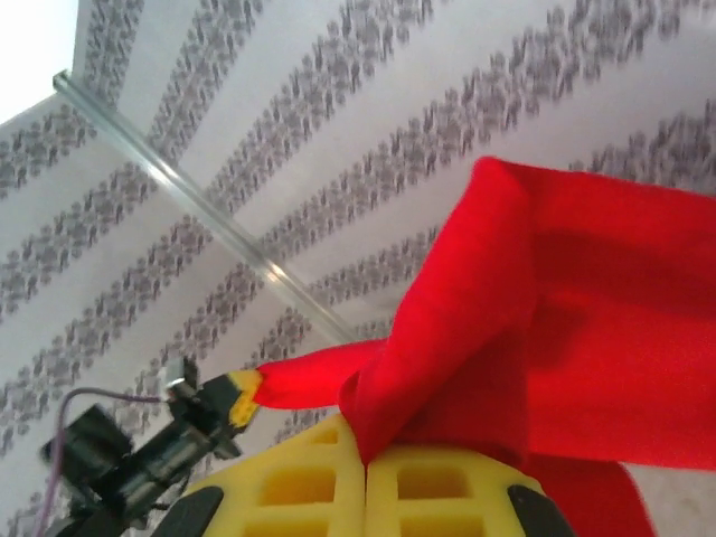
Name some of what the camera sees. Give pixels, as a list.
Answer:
- shirt (559,324)

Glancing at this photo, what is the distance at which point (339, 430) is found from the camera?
83 millimetres

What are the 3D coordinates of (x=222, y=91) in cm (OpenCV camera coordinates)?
(-19.2, -25.7, 61.8)

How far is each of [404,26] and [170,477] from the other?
1.727ft

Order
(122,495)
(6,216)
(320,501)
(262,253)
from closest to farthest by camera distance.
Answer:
(320,501)
(122,495)
(6,216)
(262,253)

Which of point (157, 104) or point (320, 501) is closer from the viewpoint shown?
point (320, 501)

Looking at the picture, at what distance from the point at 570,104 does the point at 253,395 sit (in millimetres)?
450

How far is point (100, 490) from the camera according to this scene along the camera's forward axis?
17.56 inches

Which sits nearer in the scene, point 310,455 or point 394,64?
point 310,455

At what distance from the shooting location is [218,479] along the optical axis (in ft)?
0.216

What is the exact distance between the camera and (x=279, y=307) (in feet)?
2.955

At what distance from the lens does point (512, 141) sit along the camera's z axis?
0.460 metres

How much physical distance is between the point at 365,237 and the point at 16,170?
1.857ft

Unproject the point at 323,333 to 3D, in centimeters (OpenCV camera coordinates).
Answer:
(-7.4, 13.0, 94.7)

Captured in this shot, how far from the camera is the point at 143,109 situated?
72.9cm

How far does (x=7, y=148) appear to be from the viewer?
27.24 inches

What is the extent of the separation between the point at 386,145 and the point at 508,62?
0.181 m

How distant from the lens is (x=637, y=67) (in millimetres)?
358
